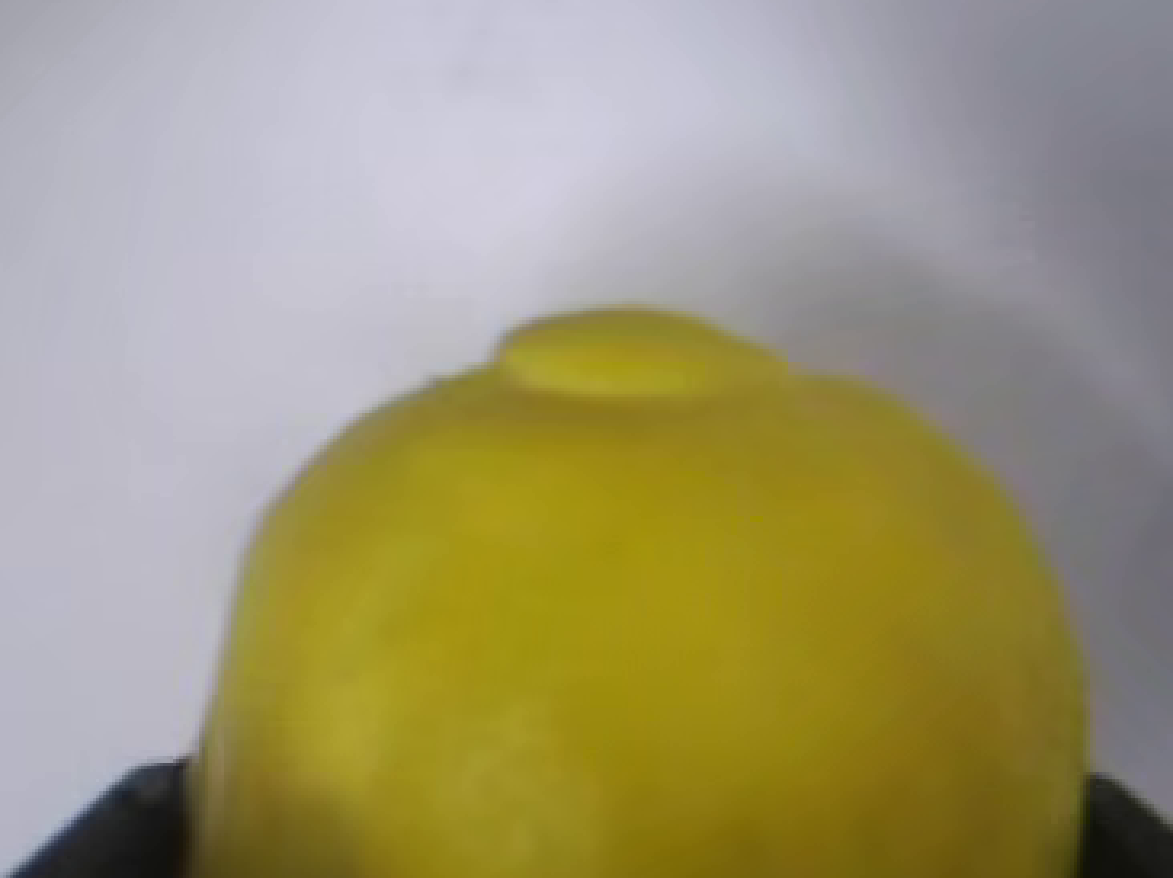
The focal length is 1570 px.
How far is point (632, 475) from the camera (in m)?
0.09
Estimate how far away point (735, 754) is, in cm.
8.4
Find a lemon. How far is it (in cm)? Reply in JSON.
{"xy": [636, 773], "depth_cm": 8.4}
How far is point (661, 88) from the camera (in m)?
0.15
